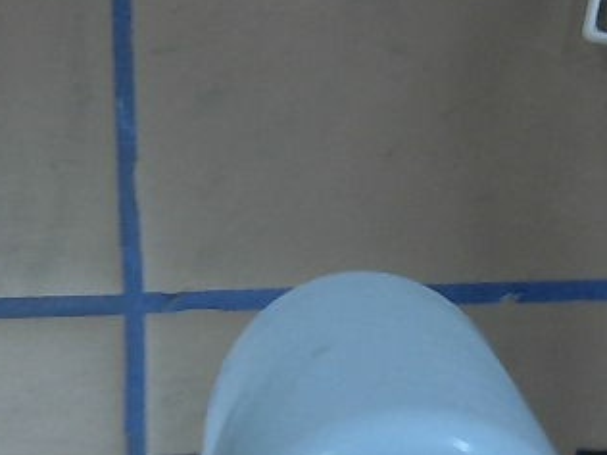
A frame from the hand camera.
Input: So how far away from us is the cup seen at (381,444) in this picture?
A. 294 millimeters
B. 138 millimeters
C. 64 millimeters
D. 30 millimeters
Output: B
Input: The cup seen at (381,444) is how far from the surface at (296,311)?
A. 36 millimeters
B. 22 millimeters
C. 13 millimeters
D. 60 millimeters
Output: D
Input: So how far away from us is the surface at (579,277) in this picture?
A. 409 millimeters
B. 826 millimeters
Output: A
